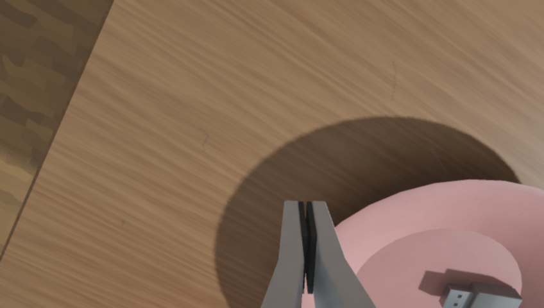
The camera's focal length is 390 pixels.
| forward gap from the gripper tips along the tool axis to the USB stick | 38 millimeters |
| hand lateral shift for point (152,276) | Left 71 millimeters |
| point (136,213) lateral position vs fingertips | Left 73 millimeters |
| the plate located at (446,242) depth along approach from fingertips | 46 millimeters |
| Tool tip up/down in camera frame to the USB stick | Down |
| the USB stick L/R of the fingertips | Right |
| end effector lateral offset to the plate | Right 70 millimeters |
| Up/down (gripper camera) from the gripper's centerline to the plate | Down |
